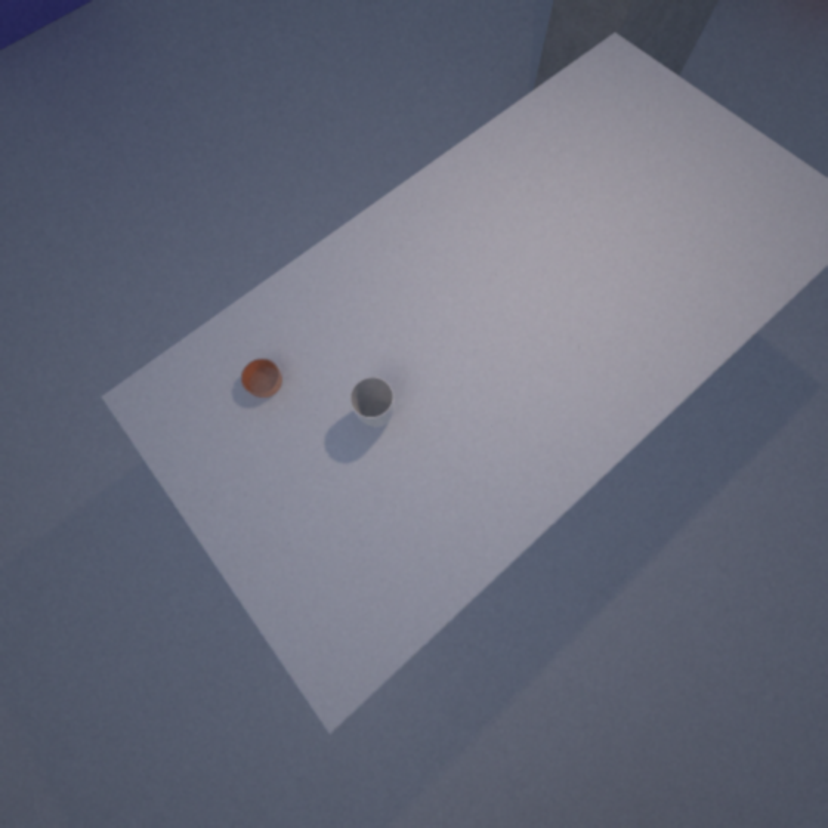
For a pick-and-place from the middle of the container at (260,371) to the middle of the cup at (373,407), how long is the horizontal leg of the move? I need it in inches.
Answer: Approx. 7 inches
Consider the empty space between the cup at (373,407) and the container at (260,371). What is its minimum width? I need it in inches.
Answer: Approx. 4 inches
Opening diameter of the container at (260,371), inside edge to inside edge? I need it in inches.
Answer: Approx. 2 inches
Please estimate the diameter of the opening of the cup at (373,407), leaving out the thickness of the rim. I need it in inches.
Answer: Approx. 2 inches
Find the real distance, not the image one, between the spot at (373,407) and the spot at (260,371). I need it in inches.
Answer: Approx. 7 inches
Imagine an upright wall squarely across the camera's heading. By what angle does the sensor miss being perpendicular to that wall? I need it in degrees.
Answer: Approx. 17°
